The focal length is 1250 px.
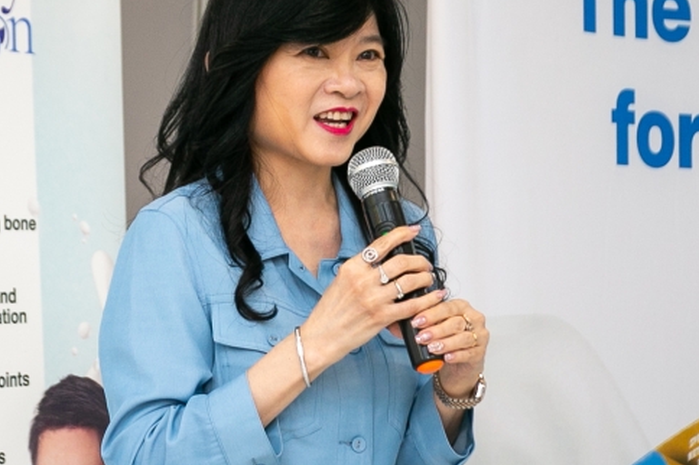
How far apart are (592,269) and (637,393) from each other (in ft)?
0.95

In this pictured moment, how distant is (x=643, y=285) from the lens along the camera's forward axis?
2.75 m

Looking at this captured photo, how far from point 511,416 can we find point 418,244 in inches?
52.6

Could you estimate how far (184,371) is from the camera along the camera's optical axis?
1.35 meters

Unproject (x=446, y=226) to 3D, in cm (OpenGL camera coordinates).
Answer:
(21, 1, -266)

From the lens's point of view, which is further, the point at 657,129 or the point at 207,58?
the point at 657,129

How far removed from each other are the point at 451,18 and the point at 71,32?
790 mm

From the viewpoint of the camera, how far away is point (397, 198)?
1.43 meters

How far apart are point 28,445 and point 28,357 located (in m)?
0.17

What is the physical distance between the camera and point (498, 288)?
269cm

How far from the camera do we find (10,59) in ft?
8.16

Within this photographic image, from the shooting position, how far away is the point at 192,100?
150cm

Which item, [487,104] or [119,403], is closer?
[119,403]

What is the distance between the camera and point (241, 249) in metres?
1.43

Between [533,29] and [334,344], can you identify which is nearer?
[334,344]

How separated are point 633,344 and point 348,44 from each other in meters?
1.51

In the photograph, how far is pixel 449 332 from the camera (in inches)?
52.5

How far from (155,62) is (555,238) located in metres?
1.31

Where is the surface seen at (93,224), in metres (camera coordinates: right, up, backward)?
(-0.53, 0.02, -2.59)

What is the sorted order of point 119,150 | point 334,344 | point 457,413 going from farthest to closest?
point 119,150
point 457,413
point 334,344

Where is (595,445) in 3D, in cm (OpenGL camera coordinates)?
(54, -47, -272)

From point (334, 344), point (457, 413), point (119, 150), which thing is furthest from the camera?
point (119, 150)

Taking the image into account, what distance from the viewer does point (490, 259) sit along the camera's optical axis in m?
2.69
